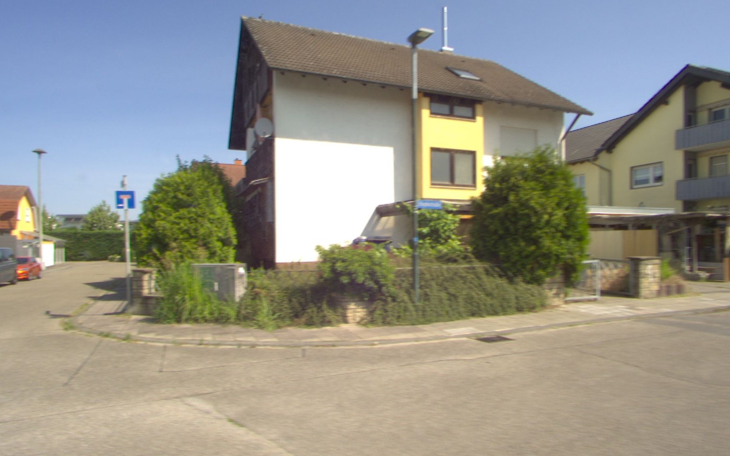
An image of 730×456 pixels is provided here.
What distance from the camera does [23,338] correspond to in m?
7.49

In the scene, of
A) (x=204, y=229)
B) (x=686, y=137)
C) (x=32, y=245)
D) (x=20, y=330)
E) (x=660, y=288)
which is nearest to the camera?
(x=20, y=330)

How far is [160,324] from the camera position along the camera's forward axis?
8.44 metres

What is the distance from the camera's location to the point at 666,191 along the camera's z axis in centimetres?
2688

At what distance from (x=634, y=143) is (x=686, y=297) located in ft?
67.6

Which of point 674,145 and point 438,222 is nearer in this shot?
point 438,222

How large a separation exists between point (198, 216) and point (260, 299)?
6.22 meters

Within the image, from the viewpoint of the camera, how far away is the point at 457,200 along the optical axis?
16.4 metres

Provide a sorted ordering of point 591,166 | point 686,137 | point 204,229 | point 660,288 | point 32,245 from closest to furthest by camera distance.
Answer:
point 660,288, point 204,229, point 686,137, point 591,166, point 32,245

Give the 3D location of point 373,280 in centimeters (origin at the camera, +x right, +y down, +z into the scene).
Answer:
(14, 91, 798)

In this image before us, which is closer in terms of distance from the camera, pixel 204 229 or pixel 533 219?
pixel 533 219

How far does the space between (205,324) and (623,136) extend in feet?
97.0

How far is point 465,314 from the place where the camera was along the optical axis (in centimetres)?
859

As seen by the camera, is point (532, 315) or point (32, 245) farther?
point (32, 245)

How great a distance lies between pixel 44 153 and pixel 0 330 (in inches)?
1663

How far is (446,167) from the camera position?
1849 centimetres

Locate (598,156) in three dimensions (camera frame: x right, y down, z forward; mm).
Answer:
(15341, -4507, 29576)

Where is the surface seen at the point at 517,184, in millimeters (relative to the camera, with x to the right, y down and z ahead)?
(3252, -882, 9549)

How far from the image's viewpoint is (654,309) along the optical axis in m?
9.81

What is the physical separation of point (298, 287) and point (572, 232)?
5.86 meters

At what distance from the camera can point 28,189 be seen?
47030mm

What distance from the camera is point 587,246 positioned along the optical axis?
9.84 m

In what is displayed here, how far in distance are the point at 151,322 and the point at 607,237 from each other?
58.2 feet
